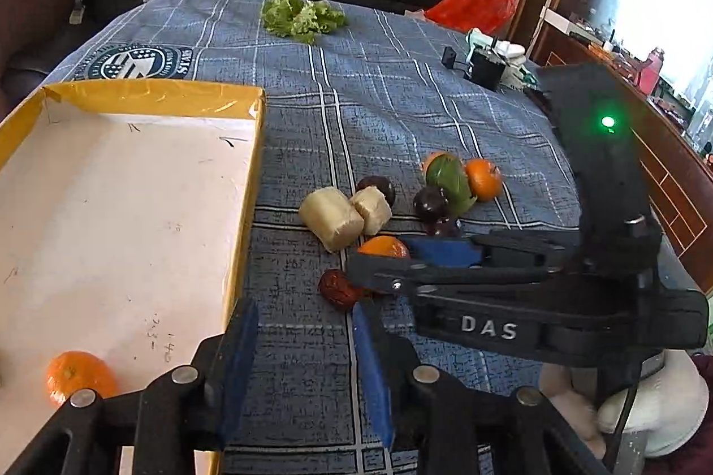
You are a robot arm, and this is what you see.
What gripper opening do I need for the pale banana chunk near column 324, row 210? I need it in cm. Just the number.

4.0

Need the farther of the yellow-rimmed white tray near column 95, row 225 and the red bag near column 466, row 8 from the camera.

red bag

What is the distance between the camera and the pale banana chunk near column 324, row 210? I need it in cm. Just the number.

21.2

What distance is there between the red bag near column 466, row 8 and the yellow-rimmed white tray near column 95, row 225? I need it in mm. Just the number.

1311

